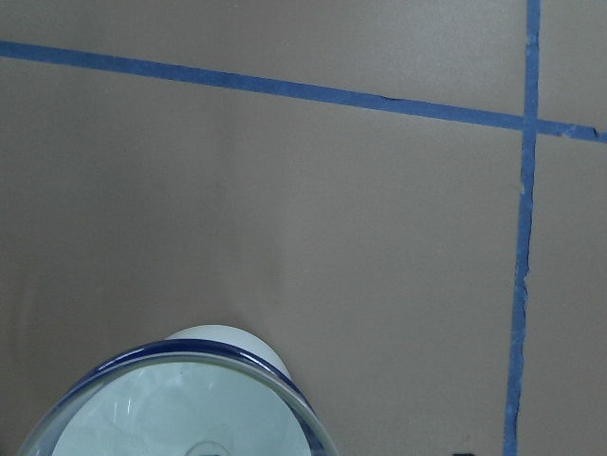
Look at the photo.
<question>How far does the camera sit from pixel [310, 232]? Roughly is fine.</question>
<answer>Somewhere near 27cm.</answer>
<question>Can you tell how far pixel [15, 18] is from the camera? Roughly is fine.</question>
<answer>Roughly 26cm from the viewpoint.</answer>
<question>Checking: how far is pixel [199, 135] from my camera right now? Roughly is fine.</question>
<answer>It's about 27cm away.</answer>
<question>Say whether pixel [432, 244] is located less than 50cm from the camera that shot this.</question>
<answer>Yep</answer>
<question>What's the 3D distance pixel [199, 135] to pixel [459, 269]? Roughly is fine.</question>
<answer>About 18cm apart.</answer>
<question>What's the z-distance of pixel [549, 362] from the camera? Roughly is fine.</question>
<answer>28cm from the camera.</answer>
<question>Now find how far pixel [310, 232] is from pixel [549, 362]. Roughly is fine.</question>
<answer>Approximately 17cm.</answer>
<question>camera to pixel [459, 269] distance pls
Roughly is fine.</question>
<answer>Depth: 28cm.</answer>
